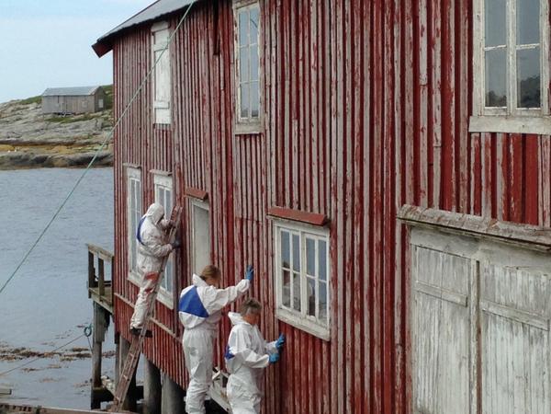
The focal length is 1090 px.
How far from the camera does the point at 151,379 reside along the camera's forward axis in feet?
67.2

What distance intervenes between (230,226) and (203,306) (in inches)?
58.2

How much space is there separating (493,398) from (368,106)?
3114mm

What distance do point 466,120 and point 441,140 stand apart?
1.36 feet

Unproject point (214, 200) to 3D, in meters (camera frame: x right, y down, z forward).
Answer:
(-0.83, -0.09, 14.71)

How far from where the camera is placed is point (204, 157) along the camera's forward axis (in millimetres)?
15133

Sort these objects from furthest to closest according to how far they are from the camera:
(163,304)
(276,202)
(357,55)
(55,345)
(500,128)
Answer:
(55,345) → (163,304) → (276,202) → (357,55) → (500,128)

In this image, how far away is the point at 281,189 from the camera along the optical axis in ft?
40.2

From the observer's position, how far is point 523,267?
26.2 ft

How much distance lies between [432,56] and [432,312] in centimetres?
214

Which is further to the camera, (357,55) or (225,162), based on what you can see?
(225,162)

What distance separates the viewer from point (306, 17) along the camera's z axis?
1155cm

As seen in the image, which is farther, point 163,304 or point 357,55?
point 163,304

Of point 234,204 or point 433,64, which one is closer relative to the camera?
point 433,64

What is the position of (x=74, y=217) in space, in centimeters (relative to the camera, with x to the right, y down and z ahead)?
(-1217, 64, 6600)

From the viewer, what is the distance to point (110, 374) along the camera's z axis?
30453mm

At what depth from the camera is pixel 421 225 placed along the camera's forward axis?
9266 mm

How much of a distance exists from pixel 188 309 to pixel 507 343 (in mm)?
5760

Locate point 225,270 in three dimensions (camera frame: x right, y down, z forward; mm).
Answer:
(-665, 835, 14445)

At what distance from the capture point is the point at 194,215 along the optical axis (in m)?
15.9

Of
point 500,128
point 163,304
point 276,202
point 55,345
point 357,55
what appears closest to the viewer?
point 500,128

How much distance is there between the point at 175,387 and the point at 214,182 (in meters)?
4.92

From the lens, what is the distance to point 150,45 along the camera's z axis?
17953mm
